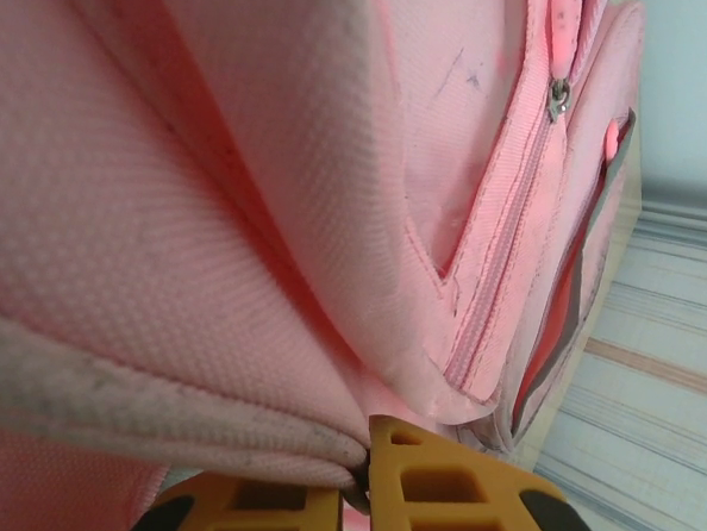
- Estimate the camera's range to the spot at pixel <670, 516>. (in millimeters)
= 636
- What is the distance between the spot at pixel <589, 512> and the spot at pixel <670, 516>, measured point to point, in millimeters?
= 100
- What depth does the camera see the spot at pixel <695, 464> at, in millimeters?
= 647
